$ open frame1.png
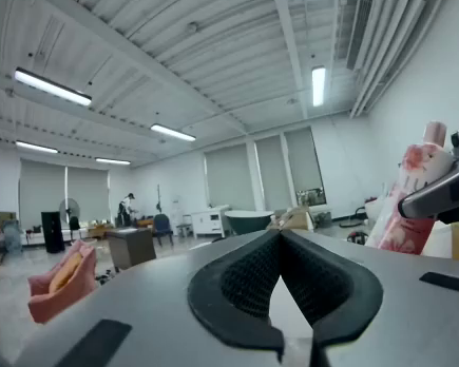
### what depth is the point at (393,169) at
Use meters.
2.15

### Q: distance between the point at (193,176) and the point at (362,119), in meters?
5.33

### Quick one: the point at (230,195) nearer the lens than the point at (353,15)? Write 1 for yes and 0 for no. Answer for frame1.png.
0

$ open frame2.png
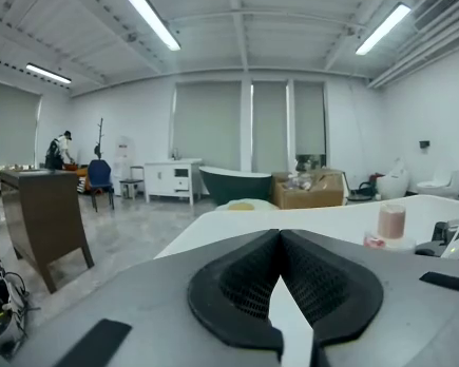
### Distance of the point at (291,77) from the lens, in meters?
2.76

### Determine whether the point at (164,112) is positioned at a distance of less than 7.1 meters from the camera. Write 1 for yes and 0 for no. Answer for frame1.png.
1

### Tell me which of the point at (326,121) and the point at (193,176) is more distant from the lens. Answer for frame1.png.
point at (193,176)

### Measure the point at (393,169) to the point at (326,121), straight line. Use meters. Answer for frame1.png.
2.04

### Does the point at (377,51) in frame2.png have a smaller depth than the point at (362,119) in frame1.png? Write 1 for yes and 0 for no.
1

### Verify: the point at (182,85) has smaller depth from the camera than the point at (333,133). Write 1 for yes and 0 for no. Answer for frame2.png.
0

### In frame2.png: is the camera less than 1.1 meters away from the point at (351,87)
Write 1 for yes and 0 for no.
0

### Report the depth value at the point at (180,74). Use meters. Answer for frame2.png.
3.13

